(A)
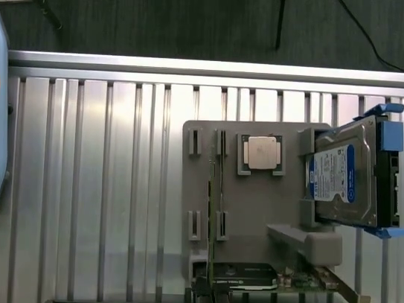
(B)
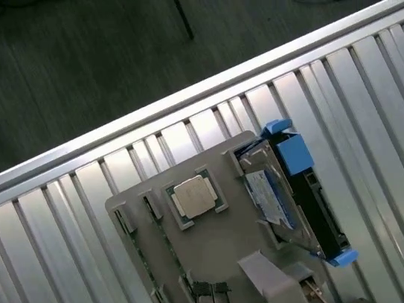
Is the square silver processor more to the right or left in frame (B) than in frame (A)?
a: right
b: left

b

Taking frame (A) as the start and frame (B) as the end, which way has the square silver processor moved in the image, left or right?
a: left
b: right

a

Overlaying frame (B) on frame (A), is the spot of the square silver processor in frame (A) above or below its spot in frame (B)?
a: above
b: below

a

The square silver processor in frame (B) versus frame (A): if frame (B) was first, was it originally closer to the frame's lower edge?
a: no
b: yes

b

